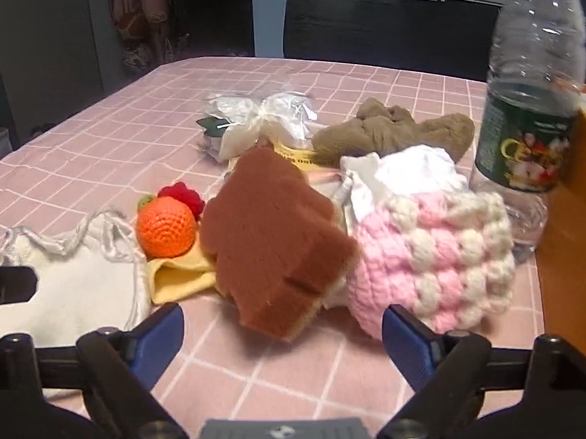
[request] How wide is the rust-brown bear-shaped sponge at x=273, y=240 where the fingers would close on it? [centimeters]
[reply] 6.8 cm
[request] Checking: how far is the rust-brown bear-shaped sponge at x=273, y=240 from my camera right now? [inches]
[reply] 8.0 in
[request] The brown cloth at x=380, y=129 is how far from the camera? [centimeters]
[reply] 30.1 cm
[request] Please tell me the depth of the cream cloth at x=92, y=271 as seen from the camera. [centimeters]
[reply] 26.0 cm
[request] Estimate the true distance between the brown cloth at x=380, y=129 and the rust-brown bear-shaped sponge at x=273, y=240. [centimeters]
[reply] 14.5 cm
